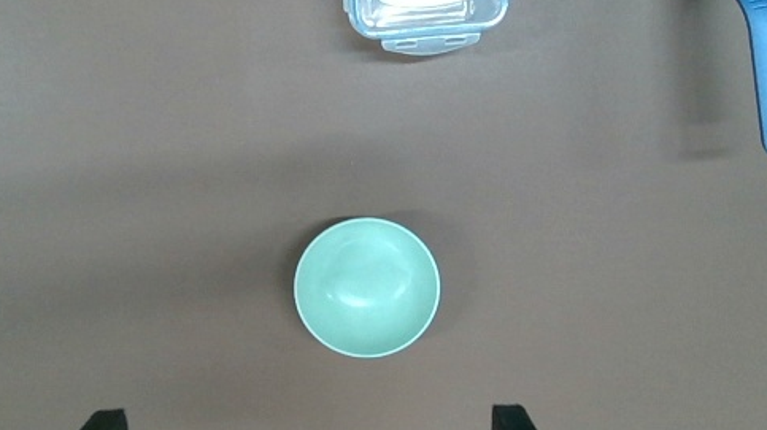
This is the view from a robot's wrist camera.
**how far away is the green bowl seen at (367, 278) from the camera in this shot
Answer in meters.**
0.602

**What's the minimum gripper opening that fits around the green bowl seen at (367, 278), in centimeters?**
13.8

